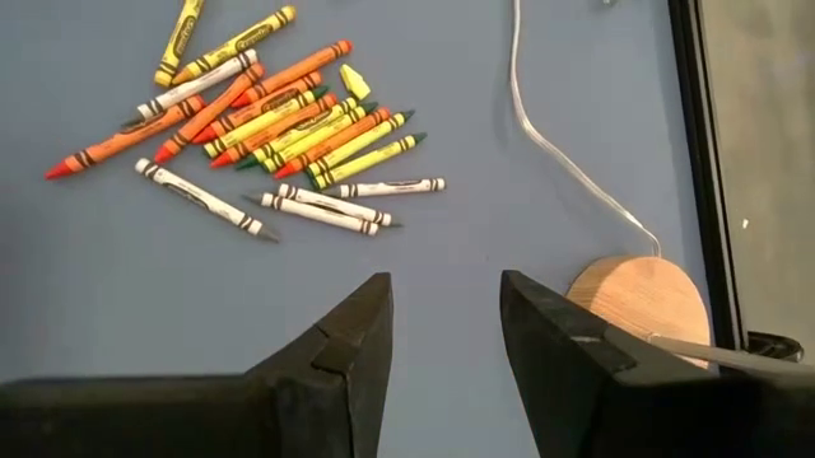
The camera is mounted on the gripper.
The horizontal offset in the image from the tool tip to the white crayon @ (148, 167) is 16.2 centimeters to the left.
Distance from the claw tips to the yellow crayon @ (377, 157) is estimated at 19.6 centimeters.
Along the gripper's pointing direction, the white crayon @ (148, 167) lies ahead of the fingertips by 14.2 centimeters.
